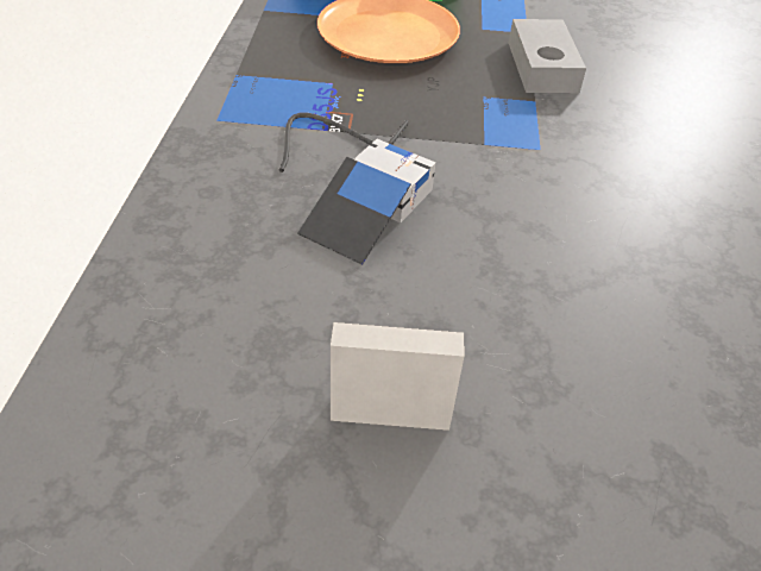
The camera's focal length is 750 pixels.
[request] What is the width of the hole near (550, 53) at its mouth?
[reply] 3 cm
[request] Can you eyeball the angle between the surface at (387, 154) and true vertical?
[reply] 90 deg
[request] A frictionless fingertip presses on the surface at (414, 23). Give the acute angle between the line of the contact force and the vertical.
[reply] 0 deg
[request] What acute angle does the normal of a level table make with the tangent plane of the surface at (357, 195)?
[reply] 64 deg
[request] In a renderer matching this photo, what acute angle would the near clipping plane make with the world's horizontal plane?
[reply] 45 deg
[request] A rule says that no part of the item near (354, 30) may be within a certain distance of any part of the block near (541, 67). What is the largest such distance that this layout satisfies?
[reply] 7 cm
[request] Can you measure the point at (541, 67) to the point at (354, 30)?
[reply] 27 cm
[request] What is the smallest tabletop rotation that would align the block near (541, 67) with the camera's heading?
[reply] 6 deg
